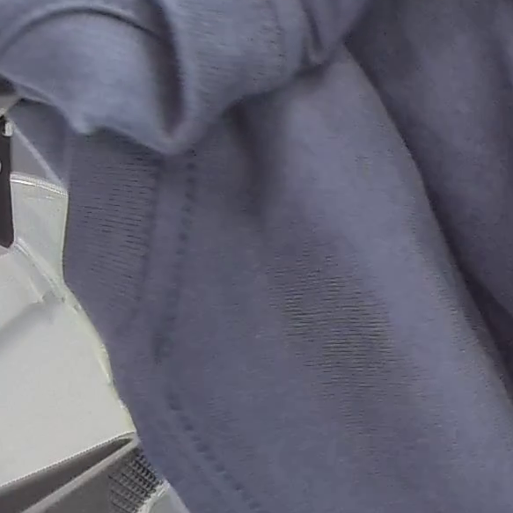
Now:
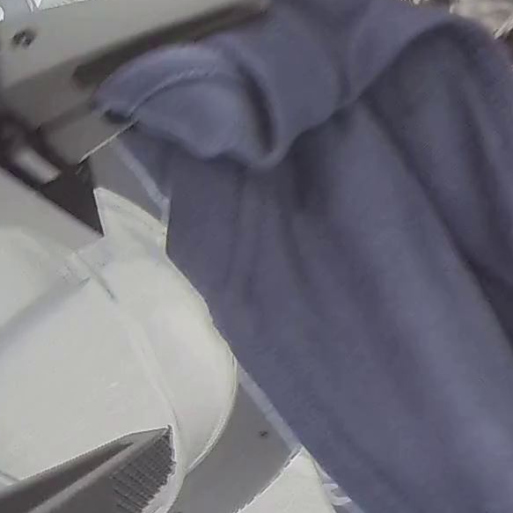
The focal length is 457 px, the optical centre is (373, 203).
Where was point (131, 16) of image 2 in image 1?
moved
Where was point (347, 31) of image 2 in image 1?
moved
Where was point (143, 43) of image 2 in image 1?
moved
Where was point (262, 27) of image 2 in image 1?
moved
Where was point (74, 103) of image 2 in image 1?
moved
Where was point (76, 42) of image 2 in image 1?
moved
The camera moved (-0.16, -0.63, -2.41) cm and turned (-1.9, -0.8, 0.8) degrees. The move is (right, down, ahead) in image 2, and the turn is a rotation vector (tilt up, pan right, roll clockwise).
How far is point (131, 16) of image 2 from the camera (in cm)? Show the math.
Match in image 1: it moved, so can't triangulate
Estimated depth: about 9.8 cm
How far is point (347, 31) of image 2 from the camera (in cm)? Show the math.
Match in image 1: it moved, so can't triangulate
Estimated depth: about 11.9 cm
